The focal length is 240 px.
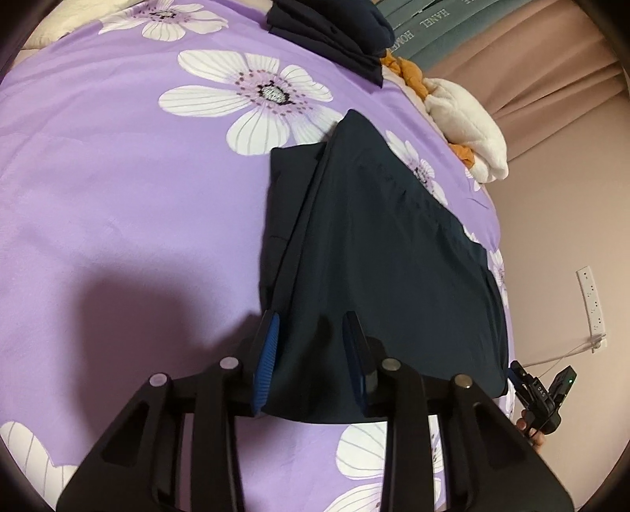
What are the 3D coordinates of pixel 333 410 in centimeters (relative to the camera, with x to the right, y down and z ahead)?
(1.0, 8.9, 11.9)

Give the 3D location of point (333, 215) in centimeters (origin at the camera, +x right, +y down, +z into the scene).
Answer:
(1.3, -3.0, 17.7)

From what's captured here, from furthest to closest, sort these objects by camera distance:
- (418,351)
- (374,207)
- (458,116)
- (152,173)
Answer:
(458,116), (374,207), (418,351), (152,173)

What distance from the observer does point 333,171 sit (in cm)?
19.1

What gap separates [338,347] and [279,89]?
296mm

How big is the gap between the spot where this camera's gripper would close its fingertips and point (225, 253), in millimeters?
66

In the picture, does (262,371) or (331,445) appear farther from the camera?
(331,445)

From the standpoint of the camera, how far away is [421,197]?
30.8 centimetres

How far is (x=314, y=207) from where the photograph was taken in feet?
0.545

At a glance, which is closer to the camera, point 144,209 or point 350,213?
point 144,209

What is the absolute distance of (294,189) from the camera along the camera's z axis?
17.3 cm

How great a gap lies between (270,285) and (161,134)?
138mm

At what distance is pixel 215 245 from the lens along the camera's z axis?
136 mm

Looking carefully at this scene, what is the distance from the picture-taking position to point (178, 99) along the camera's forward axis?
153 mm

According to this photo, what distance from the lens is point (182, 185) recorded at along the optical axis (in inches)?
5.29

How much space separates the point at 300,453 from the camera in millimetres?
111

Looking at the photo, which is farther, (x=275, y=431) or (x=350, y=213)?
(x=350, y=213)

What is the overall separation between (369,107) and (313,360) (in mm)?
484

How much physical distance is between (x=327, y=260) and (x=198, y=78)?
222mm

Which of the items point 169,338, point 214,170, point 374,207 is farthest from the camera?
point 374,207

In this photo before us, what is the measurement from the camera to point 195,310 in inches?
4.51

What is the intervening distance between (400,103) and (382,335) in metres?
0.579

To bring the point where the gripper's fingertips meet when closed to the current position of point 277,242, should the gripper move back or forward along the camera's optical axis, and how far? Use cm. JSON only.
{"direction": "forward", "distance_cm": 2.1}

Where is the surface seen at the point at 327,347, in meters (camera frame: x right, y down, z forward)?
(0.007, 0.053, 0.135)

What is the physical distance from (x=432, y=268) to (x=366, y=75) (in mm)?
456

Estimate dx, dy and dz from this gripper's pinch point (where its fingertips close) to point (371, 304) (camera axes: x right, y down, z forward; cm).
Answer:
(4.1, 0.0, 4.1)

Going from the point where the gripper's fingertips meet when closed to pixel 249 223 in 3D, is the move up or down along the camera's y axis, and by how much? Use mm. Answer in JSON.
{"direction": "up", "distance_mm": 57}
